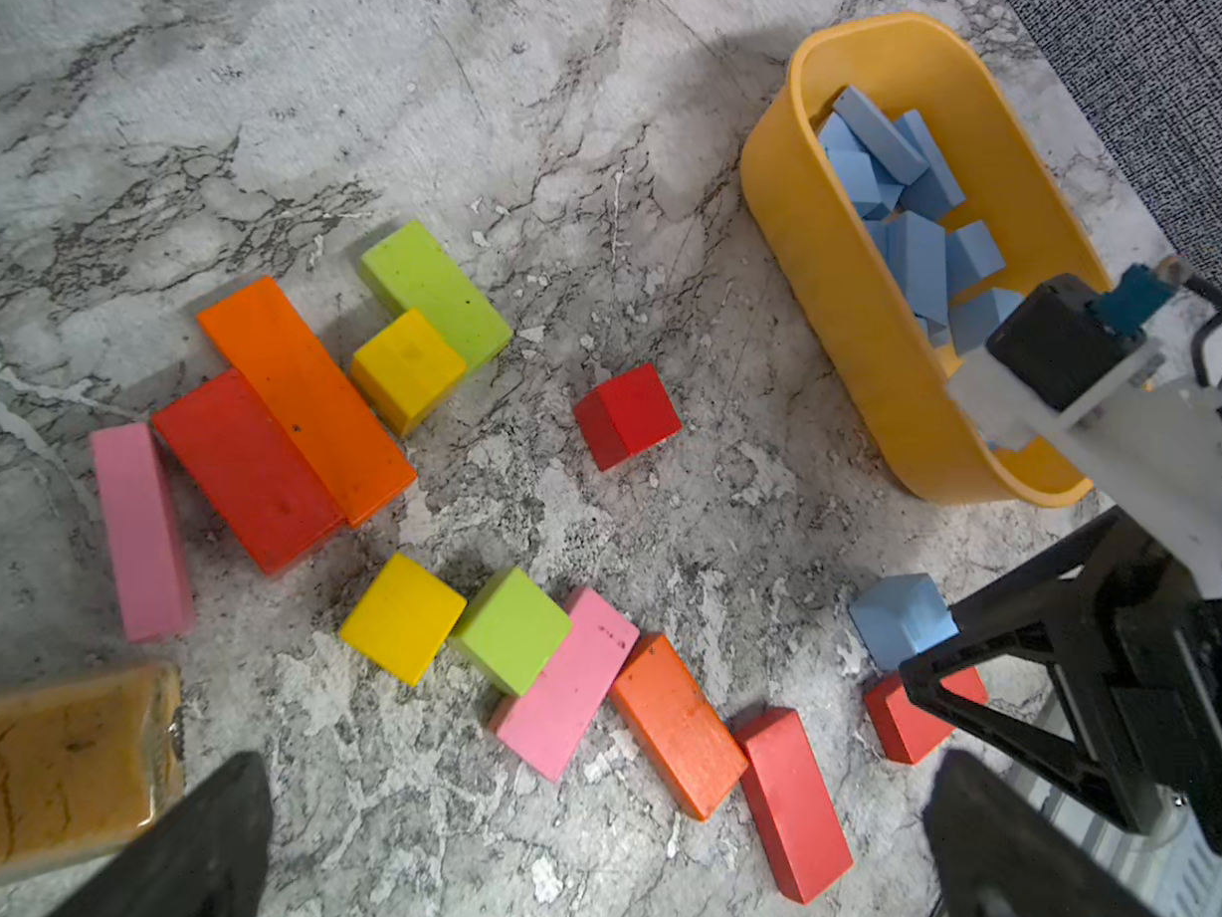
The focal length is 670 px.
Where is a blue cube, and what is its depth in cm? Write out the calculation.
Position in the image: (903, 618)
Edge pixels: (862, 639), (942, 596)
Apparent size = √((942 − 862)² + (639 − 596)²) = 91 px
Real size ≈ 3.9 cm
Depth = focal length × real size / apparent size = 670 × 3.9 / 91 = 28.7 cm
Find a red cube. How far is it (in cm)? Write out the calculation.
Position in the image: (624, 414)
Edge pixels: (584, 437), (667, 394)
Apparent size = √((667 − 584)² + (437 − 394)²) = 93 px
Real size ≈ 3.8 cm
Depth = focal length × real size / apparent size = 670 × 3.8 / 93 = 27.4 cm
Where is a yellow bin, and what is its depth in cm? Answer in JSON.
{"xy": [903, 58], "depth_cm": 37.4}
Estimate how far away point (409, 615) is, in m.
0.21
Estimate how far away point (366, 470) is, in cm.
23.4
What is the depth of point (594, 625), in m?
0.25
